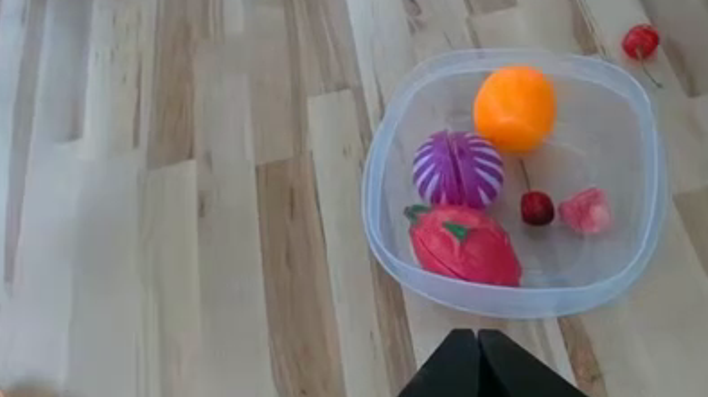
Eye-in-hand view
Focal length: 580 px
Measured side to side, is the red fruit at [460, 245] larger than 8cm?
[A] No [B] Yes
[A]
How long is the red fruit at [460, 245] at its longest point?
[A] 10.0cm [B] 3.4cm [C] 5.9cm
[C]
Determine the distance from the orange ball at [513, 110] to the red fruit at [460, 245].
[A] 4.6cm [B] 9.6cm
[B]
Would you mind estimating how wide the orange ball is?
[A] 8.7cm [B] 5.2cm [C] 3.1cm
[B]
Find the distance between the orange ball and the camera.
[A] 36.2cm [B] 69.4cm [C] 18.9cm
[A]
